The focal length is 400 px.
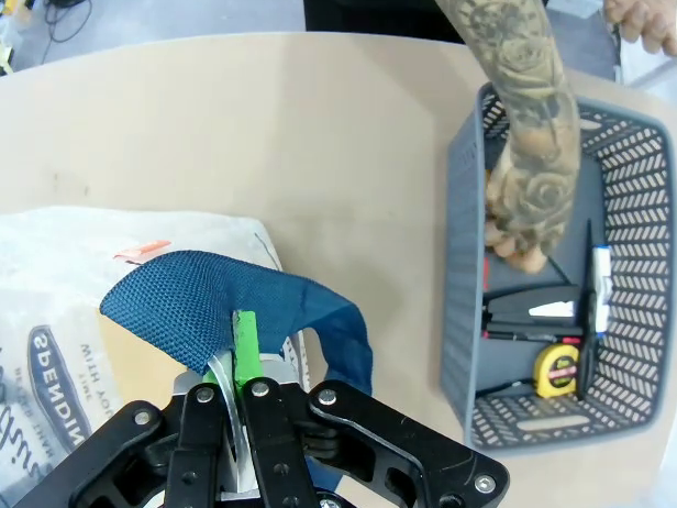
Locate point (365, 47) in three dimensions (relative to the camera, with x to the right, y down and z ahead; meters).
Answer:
(0.024, -0.186, 0.327)

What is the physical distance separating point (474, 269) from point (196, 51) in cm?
30.9

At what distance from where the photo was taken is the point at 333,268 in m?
0.33

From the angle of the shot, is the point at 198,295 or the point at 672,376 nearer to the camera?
the point at 198,295

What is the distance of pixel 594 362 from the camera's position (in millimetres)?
311

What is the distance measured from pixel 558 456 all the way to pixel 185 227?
0.46 meters

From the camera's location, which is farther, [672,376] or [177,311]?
[672,376]

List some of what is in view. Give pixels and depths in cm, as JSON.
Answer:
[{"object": "blue strap", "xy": [219, 306], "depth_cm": 13.4}, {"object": "yellow tape measure", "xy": [554, 371], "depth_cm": 32.1}, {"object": "white stick", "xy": [601, 280], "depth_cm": 30.5}]

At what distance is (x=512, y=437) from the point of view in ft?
0.88

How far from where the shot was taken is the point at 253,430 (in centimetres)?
8.6

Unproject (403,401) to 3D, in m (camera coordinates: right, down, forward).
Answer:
(0.059, 0.131, 0.336)

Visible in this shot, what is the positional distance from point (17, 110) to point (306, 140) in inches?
13.67

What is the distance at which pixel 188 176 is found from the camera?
33.0cm

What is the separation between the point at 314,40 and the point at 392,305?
0.25 m

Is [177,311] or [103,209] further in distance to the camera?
[103,209]

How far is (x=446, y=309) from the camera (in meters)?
0.32

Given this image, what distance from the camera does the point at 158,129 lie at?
32.9 centimetres

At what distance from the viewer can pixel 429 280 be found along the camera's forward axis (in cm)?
33.5
